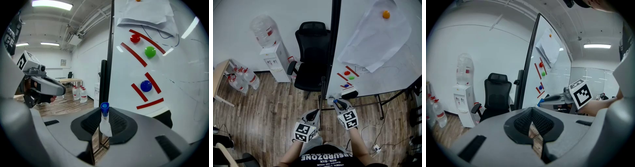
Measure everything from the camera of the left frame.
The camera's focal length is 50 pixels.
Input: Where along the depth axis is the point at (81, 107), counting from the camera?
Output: roughly 145.3 centimeters
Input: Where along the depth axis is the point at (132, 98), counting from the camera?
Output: roughly 13.2 centimeters
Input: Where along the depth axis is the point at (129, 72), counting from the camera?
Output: roughly 13.2 centimeters
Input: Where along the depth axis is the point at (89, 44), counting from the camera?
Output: roughly 178.0 centimeters
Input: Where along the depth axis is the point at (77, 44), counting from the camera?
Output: roughly 229.2 centimeters
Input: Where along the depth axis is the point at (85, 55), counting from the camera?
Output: roughly 199.6 centimeters
